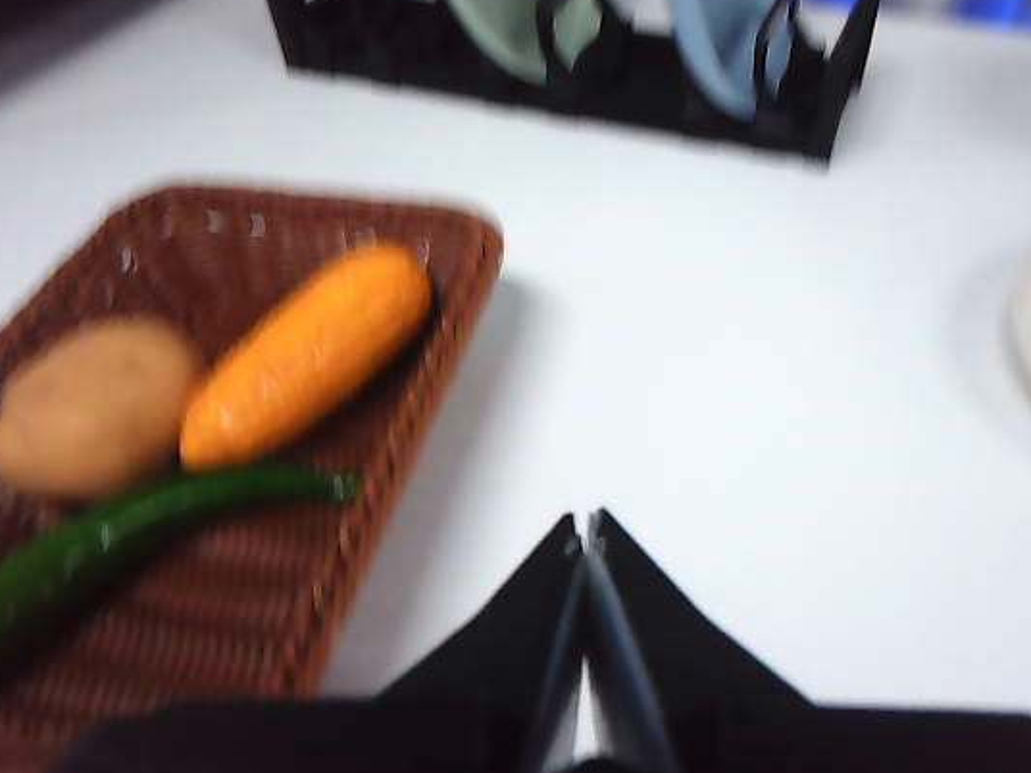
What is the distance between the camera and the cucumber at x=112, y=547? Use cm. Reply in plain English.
The cucumber at x=112, y=547 appears at a camera distance of 30.2 cm.
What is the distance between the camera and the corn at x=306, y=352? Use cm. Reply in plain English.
The corn at x=306, y=352 appears at a camera distance of 34.2 cm.
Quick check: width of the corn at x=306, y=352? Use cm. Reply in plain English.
The true width of the corn at x=306, y=352 is 4.6 cm.
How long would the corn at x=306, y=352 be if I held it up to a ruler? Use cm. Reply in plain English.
The length of the corn at x=306, y=352 is about 13.0 cm.
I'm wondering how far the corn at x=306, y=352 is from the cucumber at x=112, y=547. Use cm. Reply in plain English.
The estimated distance from the corn at x=306, y=352 to the cucumber at x=112, y=547 is 9.6 cm.
